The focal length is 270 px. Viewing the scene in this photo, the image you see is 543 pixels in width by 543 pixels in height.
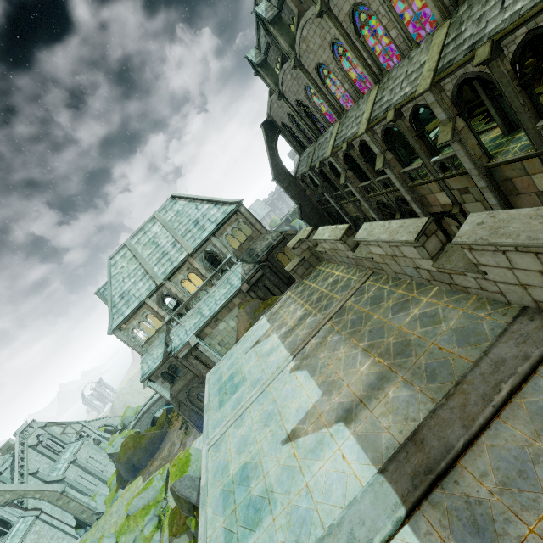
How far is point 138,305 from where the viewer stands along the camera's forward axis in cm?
2750

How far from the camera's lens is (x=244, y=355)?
1260 cm

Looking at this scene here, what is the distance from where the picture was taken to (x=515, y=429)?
3.95m

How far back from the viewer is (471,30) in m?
12.1

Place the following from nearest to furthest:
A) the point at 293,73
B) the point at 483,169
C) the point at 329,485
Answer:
the point at 329,485
the point at 483,169
the point at 293,73

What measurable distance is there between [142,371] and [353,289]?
25844 mm

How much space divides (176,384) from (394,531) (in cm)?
2815

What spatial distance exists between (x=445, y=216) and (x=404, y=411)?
66.0 feet

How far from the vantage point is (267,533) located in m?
5.45

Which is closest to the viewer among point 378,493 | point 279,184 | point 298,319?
point 378,493

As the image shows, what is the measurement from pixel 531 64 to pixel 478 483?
34.3m

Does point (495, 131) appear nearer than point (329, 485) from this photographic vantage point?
No

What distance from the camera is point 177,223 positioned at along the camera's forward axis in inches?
1160

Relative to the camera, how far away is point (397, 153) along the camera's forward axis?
77.3ft

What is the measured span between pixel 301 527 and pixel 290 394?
3264 mm

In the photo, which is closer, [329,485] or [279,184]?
[329,485]

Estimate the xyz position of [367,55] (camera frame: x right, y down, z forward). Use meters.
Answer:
(6.70, -15.02, 18.89)

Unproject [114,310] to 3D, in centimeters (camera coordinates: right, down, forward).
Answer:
(-1619, 408, 2808)

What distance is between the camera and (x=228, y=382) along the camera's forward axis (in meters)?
11.8

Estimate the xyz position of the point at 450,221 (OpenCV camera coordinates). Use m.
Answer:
(13.67, -3.80, 20.78)

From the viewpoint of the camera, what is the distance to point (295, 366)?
899 centimetres

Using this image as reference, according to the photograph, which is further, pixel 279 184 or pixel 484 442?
pixel 279 184

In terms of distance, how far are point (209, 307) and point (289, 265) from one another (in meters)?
14.2
